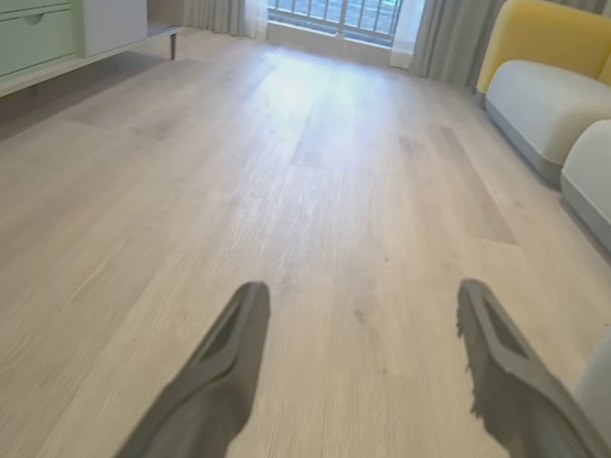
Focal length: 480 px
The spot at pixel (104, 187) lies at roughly 1317 millimeters from the camera.
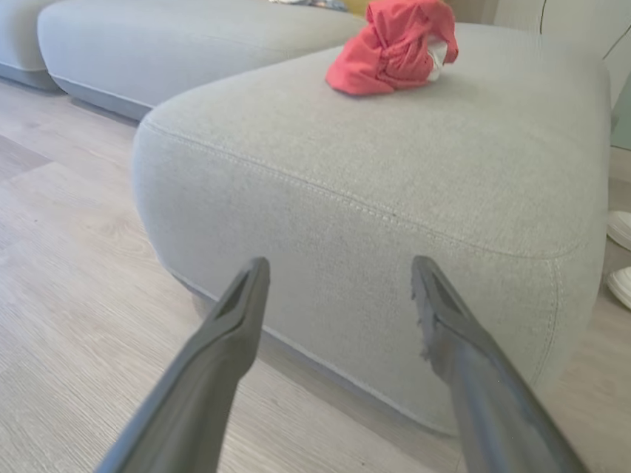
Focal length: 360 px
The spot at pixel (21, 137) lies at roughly 1205 millimeters from the camera.
